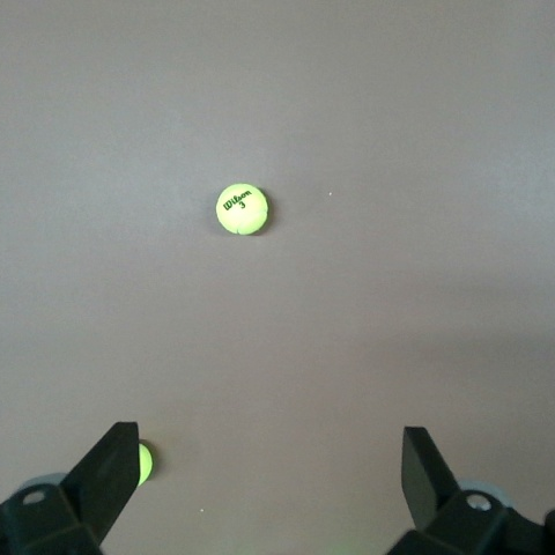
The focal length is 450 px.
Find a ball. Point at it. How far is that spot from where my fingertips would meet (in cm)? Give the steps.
Where the fingertips would meet: at (271, 451), depth ≈ 16.4 cm
Ball: at (243, 202), depth ≈ 58.5 cm
Forward = object depth − fingertip depth = 58.5 − 16.4 = 42.1 cm
Right of the fingertips ≈ -6.3 cm
Down from the fingertips ≈ -16.6 cm
Distance = √(forward² + right² + down²) = √(42.1² + (-6.3)² + (-16.6)²) = 45.7 cm
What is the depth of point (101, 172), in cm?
65.2
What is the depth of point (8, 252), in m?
0.68
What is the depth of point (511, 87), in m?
0.60
